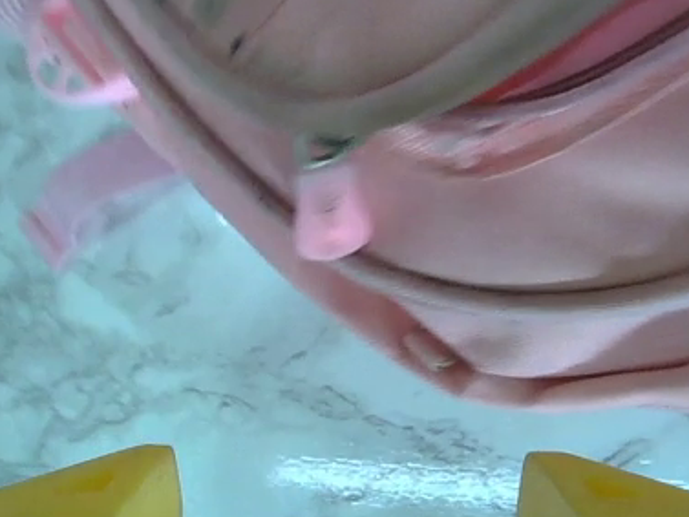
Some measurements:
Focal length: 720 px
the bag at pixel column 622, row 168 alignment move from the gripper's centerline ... 4.2 centimeters right; 3.1 centimeters up.
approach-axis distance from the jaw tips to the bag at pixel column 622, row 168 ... 3.5 centimeters.
